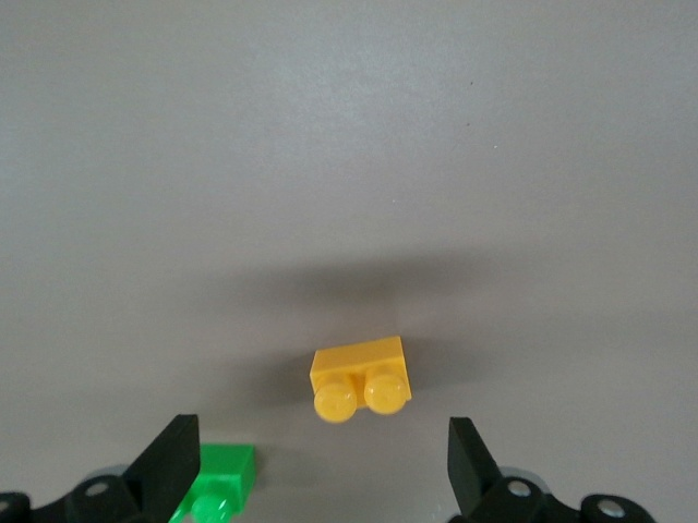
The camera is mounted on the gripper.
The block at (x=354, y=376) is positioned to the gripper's right.
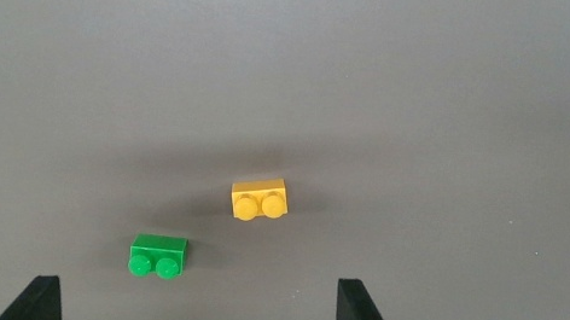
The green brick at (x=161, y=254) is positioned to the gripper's left.
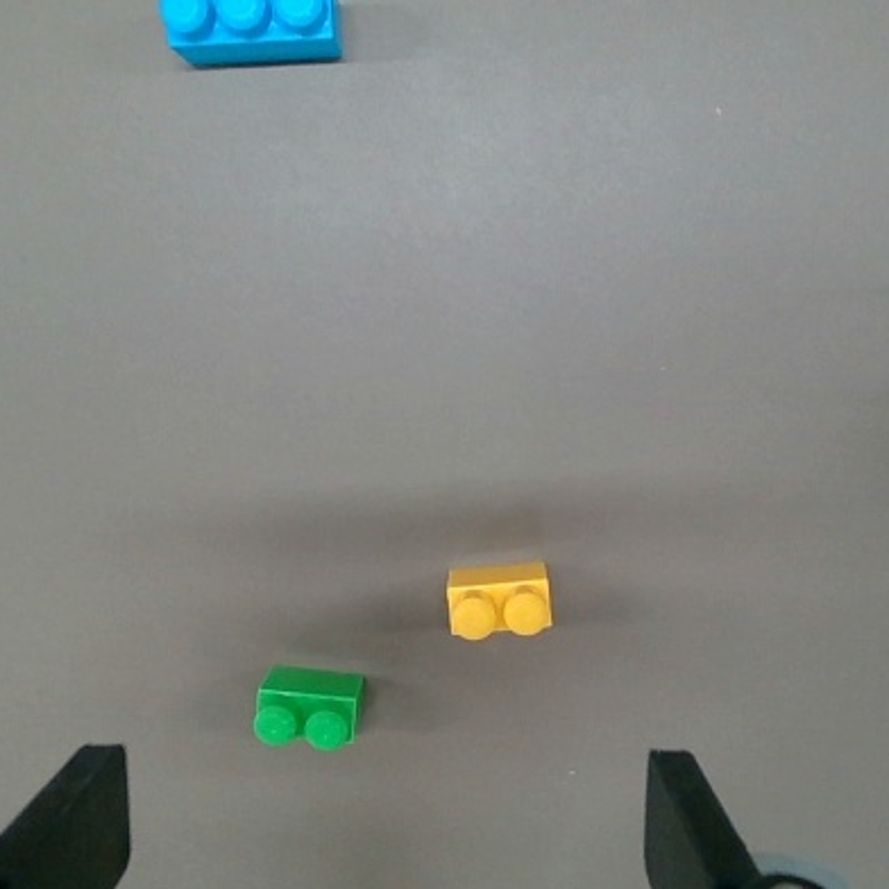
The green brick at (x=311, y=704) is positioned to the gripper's left.
